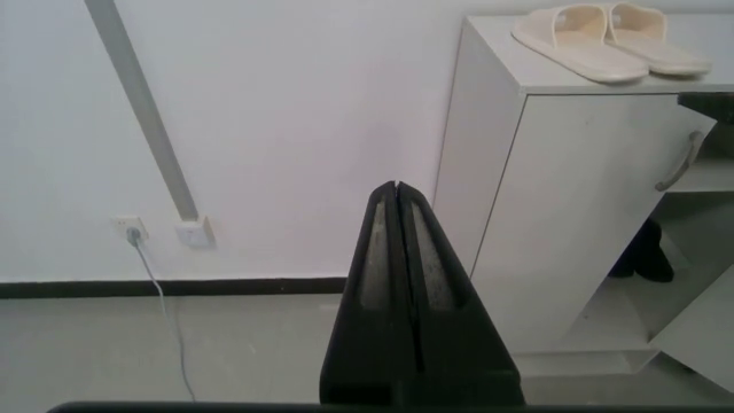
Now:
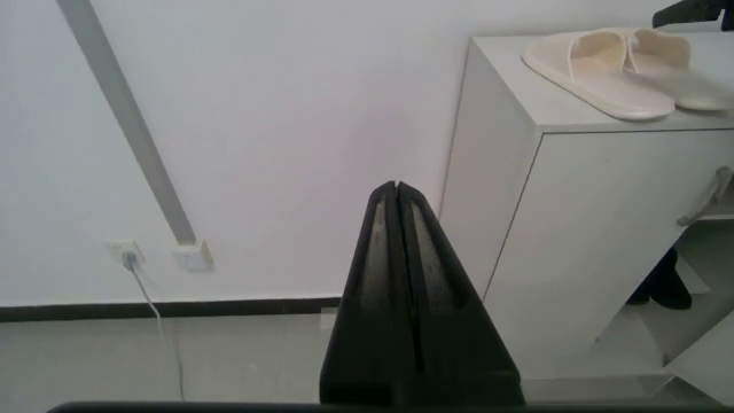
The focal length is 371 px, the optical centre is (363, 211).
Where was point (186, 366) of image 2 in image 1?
[187, 342]
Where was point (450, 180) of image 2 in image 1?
[444, 158]
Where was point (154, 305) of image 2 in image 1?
[157, 283]
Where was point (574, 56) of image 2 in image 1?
[558, 29]
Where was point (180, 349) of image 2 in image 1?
[181, 326]
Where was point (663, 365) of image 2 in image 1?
[648, 340]
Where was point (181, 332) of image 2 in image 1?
[183, 310]
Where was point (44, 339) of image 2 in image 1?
[48, 315]
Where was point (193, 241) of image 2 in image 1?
[195, 217]
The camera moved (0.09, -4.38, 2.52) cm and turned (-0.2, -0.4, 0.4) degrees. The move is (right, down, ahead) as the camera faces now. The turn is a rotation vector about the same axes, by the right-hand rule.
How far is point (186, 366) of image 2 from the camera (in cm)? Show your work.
Match in image 1: (187, 342)
Lens distortion: small
Corrected for the turn = (187, 342) rotated by (0.2, 0.4, -0.4) degrees = (191, 341)
Disparity in y = 341 - 366 = -25 px
Pixels from centre = 341 - 211 = 130 px
Depth = (focal length * move down - pixels from centre * move ahead) / disparity = (371 * (-4.38) - 130 * 2.52) / (-25) = (-1624.98 - 327.6) / (-25) = -1952.58 / (-25) = 78.1 cm
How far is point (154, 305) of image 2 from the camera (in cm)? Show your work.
Match in image 1: (157, 283)
Lens distortion: small
Corrected for the turn = (157, 283) rotated by (0.2, 0.4, -0.4) degrees = (161, 283)
Disparity in y = 283 - 305 = -22 px
Pixels from centre = 283 - 211 = 72 px
Depth = (focal length * move down - pixels from centre * move ahead) / disparity = (371 * (-4.38) - 72 * 2.52) / (-22) = (-1624.98 - 181.44) / (-22) = -1806.42 / (-22) = 82.1 cm
